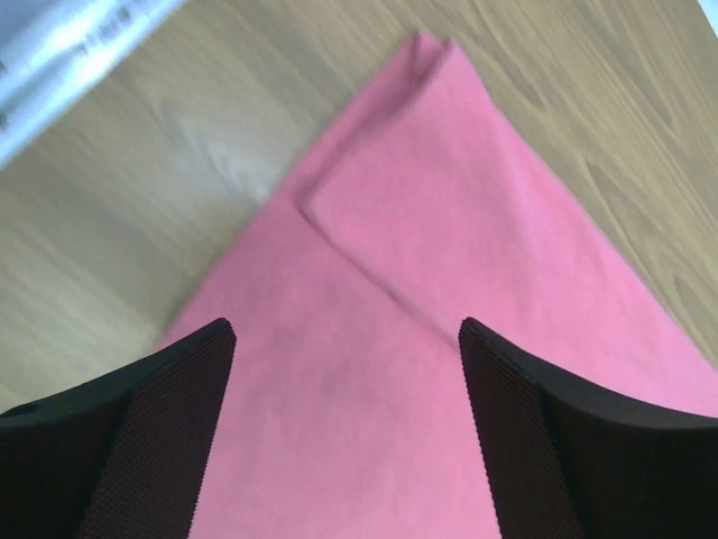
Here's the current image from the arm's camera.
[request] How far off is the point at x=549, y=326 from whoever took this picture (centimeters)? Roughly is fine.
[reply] Somewhere near 31 centimeters.
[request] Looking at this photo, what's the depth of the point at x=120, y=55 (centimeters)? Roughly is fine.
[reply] Estimated at 21 centimeters.
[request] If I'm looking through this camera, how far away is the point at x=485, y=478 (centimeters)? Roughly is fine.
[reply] Estimated at 30 centimeters.
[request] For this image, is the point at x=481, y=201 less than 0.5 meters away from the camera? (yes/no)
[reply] Yes.
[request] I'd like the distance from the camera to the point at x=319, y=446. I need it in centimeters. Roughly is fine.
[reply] Somewhere near 26 centimeters.
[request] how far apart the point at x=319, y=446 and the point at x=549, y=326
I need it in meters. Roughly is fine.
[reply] About 0.18 meters, straight-line.
